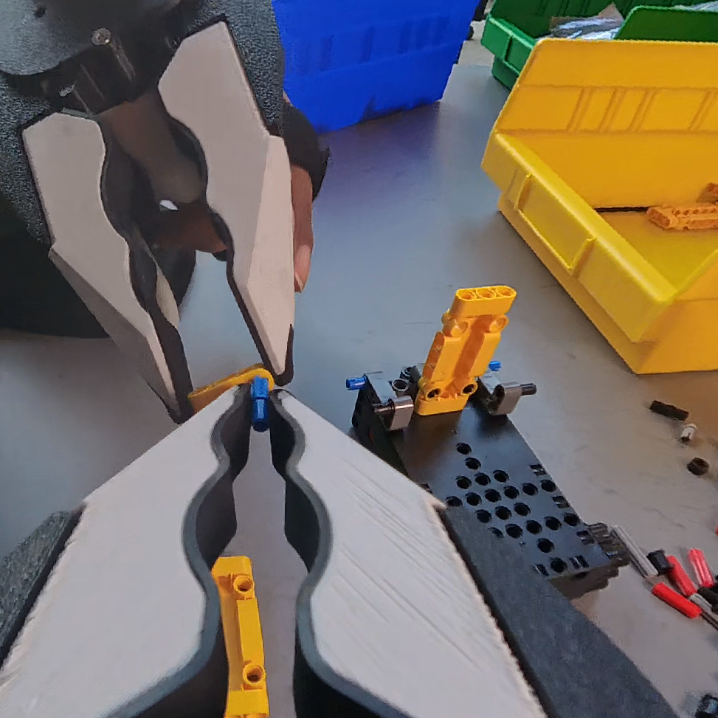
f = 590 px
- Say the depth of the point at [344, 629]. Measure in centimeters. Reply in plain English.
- The point at [344, 629] has a depth from the camera of 7.2 centimeters.
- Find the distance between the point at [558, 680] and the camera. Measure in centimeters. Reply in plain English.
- The point at [558, 680] appears at a camera distance of 6.9 centimeters.
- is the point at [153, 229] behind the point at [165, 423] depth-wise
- No
